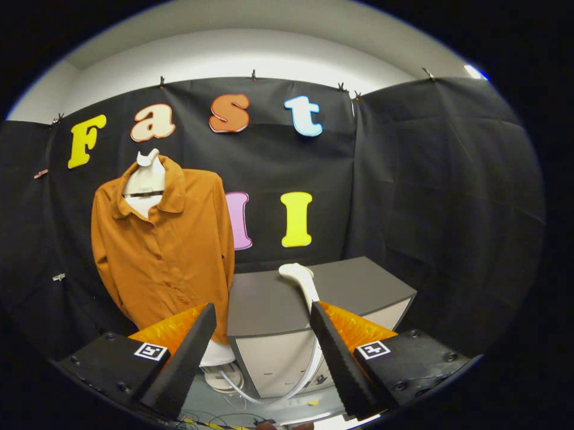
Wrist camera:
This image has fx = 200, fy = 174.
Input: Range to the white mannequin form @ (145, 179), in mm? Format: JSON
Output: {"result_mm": 427}
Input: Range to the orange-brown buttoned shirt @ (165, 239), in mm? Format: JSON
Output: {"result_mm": 443}
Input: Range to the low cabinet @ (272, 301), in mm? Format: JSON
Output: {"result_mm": 482}
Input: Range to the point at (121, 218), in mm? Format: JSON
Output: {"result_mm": 390}
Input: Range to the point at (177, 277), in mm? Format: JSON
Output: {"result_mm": 456}
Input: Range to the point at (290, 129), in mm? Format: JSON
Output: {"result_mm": 944}
